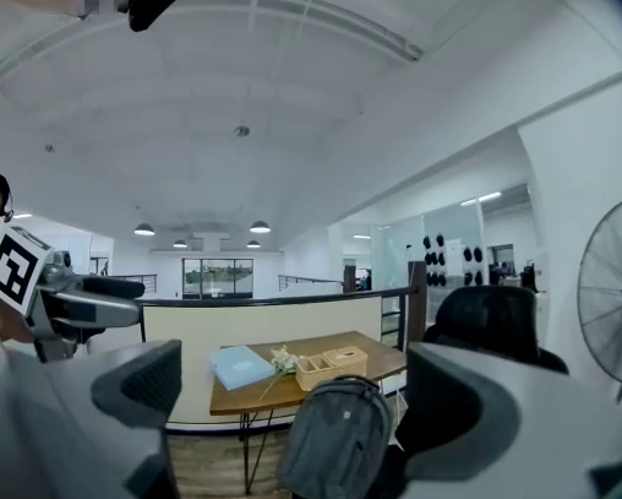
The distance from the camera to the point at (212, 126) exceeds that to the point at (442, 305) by 1.87 metres.
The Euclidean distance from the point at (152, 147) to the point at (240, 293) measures 5.19 metres.
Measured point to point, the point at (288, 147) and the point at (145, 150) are 2.82 metres apart.
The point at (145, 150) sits 2.44 metres from the camera.
